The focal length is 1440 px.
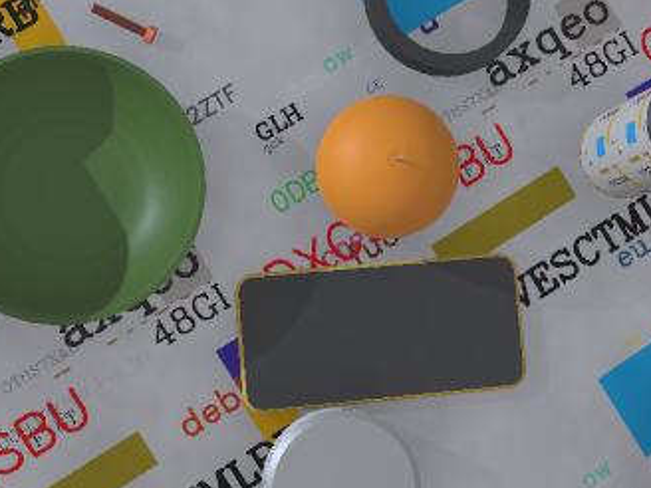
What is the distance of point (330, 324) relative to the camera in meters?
0.808

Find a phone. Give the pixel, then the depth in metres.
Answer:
(380, 332), 0.811 metres

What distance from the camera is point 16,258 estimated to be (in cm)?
79.5

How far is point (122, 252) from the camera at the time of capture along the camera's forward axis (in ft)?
2.628

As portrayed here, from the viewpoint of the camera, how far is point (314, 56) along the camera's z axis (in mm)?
825

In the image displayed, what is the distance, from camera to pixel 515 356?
817 millimetres

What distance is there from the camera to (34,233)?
801 mm

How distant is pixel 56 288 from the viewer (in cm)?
78.9
